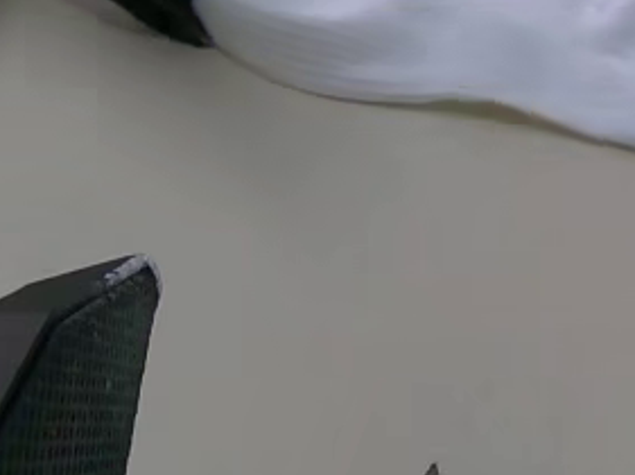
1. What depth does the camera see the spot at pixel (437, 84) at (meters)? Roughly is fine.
0.31 metres
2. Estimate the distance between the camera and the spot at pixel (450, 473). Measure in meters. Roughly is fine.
0.22 metres
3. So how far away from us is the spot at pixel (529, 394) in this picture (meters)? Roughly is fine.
0.23 metres
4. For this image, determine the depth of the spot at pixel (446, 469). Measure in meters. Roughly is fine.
0.22 metres
